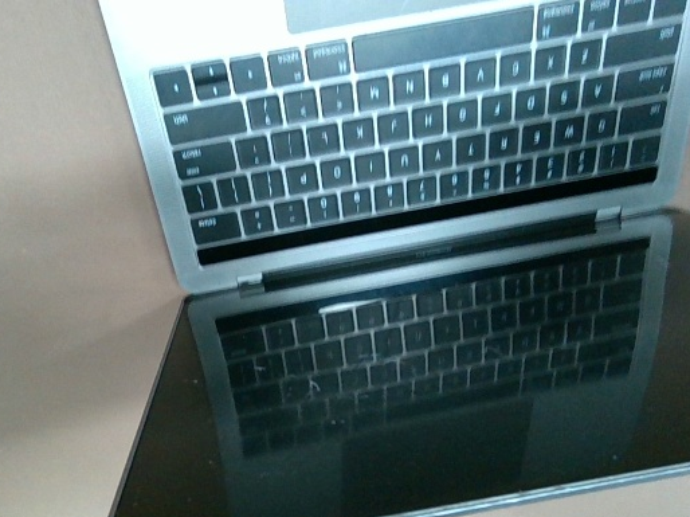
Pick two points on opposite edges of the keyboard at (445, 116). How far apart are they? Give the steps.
True size: about 27.4 cm
Edge pixels: (173, 167), (673, 74)
Size in pixels = sqrt((673 - 173)^2 + (167 - 74)^2) = 509 px
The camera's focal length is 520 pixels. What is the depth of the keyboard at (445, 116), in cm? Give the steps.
Depth = focal length * true size / size in pixels = 520 * 27.4 / 509 = 28.0 cm
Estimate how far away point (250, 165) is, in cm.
27.9
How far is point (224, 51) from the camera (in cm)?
25.3
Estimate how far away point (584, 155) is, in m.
0.295
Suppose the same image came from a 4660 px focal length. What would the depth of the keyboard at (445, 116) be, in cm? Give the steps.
Depth = focal length * true size / size in pixels = 4660 * 27.4 / 509 = 250.9 cm
